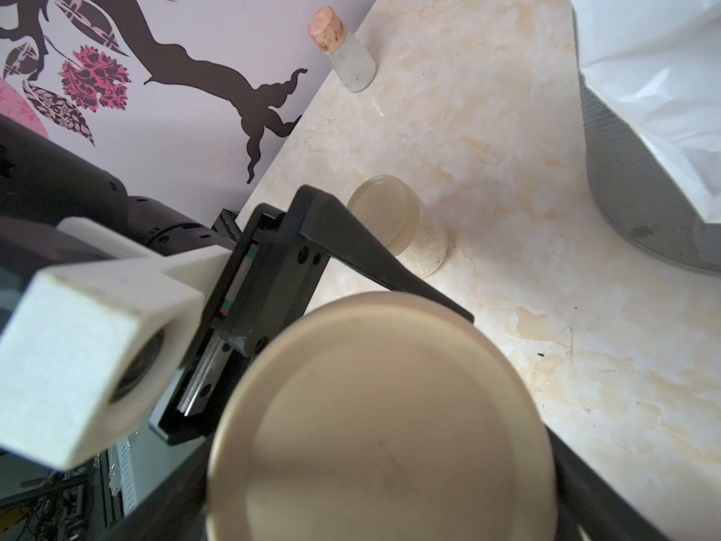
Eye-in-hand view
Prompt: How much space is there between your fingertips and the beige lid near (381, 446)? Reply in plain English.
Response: The straight-line distance between the gripper tips and the beige lid near (381, 446) is 0.025 m.

